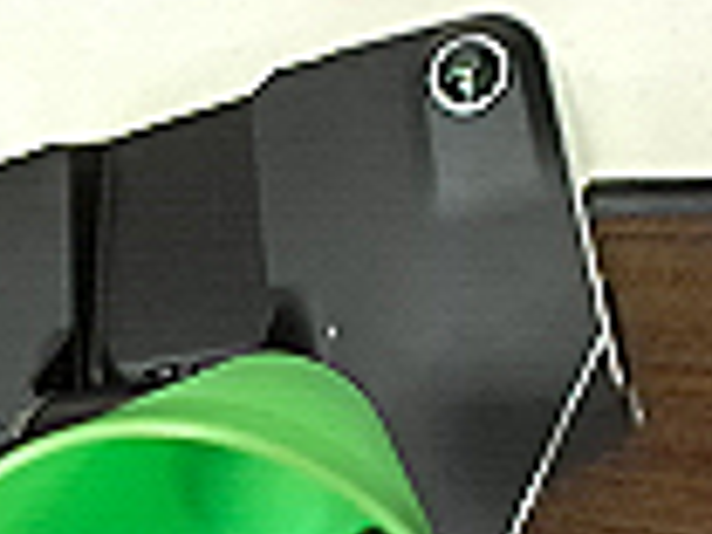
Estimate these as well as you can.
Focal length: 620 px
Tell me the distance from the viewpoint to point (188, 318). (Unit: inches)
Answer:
21.0
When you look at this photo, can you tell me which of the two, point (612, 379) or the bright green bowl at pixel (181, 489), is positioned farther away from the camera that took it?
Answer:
point (612, 379)
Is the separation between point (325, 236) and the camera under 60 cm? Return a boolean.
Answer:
true
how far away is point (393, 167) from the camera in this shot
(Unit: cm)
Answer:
45.4
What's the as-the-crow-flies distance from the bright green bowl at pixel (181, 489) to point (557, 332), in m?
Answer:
0.301
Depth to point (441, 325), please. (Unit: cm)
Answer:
42.9
